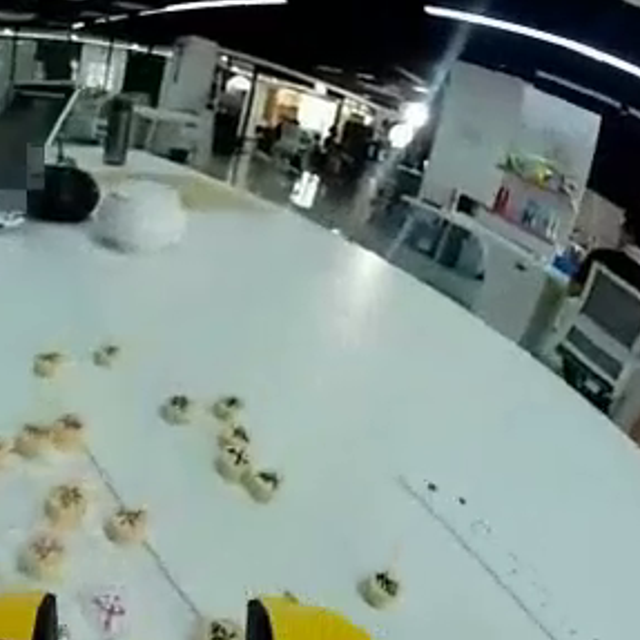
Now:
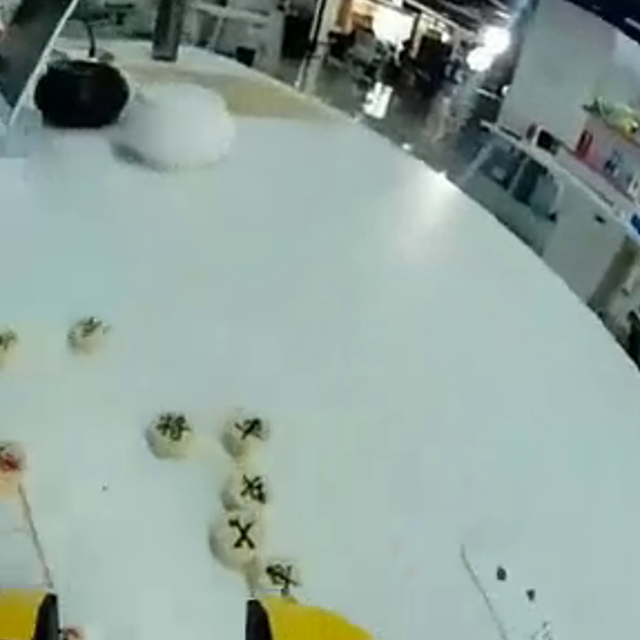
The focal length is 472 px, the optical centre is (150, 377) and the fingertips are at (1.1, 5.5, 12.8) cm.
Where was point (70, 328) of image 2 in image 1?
[95, 351]
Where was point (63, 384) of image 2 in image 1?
[96, 384]
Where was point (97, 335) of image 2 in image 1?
[114, 354]
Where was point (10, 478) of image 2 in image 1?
[76, 437]
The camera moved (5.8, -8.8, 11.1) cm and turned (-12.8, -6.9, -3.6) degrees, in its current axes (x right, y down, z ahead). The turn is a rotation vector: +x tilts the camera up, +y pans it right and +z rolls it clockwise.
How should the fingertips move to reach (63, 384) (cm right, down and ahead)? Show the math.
Match in image 1: (96, 384)
Lens distortion: small
Without the rotation = (96, 384) rotated by (12.8, 6.9, 3.6) degrees = (156, 276)
Disparity in y = 276 - 384 = -108 px
Pixels from centre = 276 - 377 = -101 px
Depth = (focal length × move down - pixels from centre × move ahead) / disparity = (472 × (-8.8) - (-101) × 11.1) / (-108) = (-4153.6 - (-1121.1)) / (-108) = -3032.5 / (-108) = 28.1 cm
Right of the camera = (x - centre x) × depth / focal length = (63 - 150) × 28.1 / 472 = -5.2 cm
Down from the camera = (y - centre y) × depth / focal length = (384 - 377) × 28.1 / 472 = 0.4 cm
Offset = (right, down, depth) - fingertips = (-5.2, 0.4, 28.1) - (1.1, 5.5, 12.8) = (-6.3, -5.1, 15.3) cm
Between the fingers? no
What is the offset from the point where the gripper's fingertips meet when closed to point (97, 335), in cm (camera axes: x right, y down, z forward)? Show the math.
Match in image 1: (114, 354)
Lens distortion: small
Without the rotation = (114, 354) rotated by (12.8, 6.9, 3.6) degrees = (176, 245)
Disparity in y = 245 - 335 = -90 px
Pixels from centre = 245 - 377 = -132 px
Depth = (focal length × move down - pixels from centre × move ahead) / disparity = (472 × (-8.8) - (-132) × 11.1) / (-90) = (-4153.6 - (-1465.2)) / (-90) = -2688.4 / (-90) = 29.9 cm
Right of the camera = (x - centre x) × depth / focal length = (97 - 150) × 29.9 / 472 = -3.4 cm
Down from the camera = (y - centre y) × depth / focal length = (335 - 377) × 29.9 / 472 = -2.7 cm
Offset = (right, down, depth) - fingertips = (-3.4, -2.7, 29.9) - (1.1, 5.5, 12.8) = (-4.5, -8.2, 17.1) cm
Between the fingers? no
